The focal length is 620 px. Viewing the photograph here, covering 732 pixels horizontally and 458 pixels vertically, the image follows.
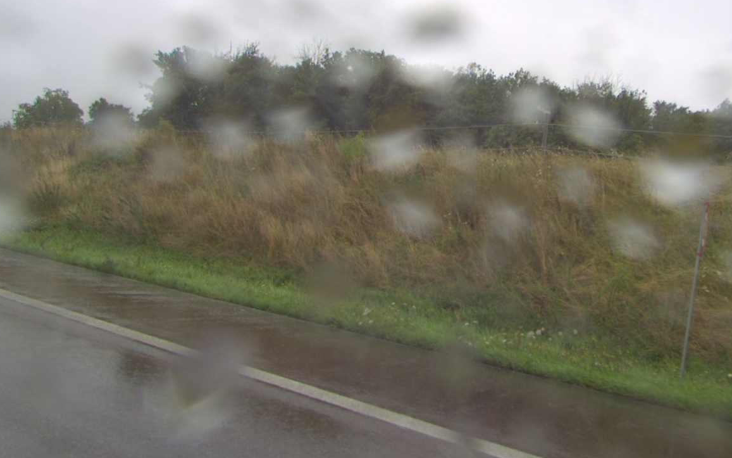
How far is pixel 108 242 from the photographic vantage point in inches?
809

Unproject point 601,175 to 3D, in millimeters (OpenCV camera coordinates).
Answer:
(6345, -1402, 16262)

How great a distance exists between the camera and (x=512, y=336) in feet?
31.4

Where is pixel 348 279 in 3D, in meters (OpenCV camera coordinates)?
(-0.39, 1.16, 15.07)

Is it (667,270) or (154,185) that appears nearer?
(667,270)

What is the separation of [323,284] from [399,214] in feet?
11.4

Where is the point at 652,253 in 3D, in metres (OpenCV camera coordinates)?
(6.06, 0.50, 12.58)

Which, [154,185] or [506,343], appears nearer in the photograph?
[506,343]

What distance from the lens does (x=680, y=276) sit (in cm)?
1170

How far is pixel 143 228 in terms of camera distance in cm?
2067

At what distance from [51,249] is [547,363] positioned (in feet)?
45.3

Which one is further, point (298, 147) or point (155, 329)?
point (298, 147)

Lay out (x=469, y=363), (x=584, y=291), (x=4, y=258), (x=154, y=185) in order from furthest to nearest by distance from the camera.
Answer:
(x=154, y=185)
(x=4, y=258)
(x=584, y=291)
(x=469, y=363)

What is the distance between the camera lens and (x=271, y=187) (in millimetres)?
18874

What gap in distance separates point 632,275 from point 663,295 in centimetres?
73

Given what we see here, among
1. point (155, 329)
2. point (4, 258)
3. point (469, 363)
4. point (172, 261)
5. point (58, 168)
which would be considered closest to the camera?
point (155, 329)

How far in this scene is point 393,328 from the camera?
10294 mm

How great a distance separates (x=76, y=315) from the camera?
344 inches

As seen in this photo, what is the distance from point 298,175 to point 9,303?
11.5m

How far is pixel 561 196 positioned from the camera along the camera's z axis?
15200 millimetres

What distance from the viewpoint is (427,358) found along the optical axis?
952cm

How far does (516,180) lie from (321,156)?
25.9 feet

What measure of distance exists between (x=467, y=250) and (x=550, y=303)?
3.05m
